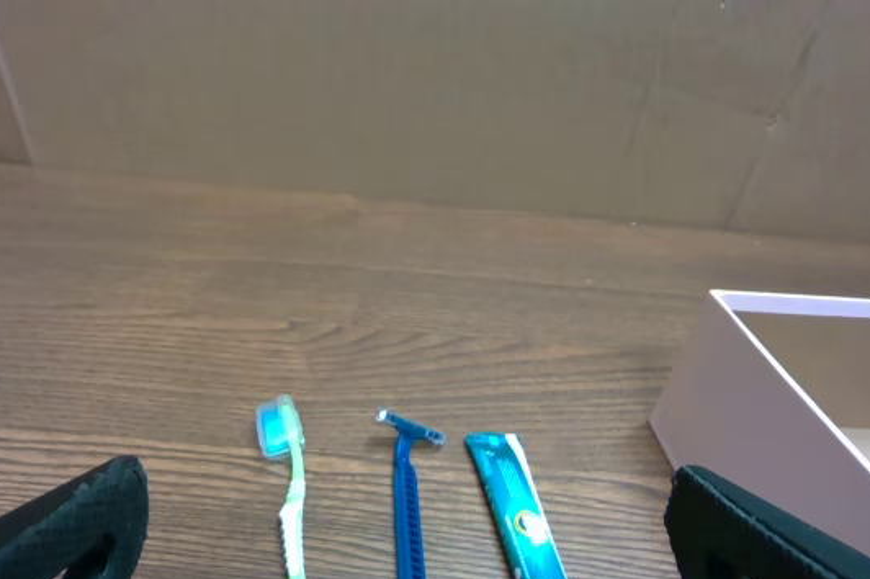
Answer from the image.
camera-to-box located at (793,408) distance:
23.5 centimeters.
the box located at (793,408) left-right relation to gripper:
Right.
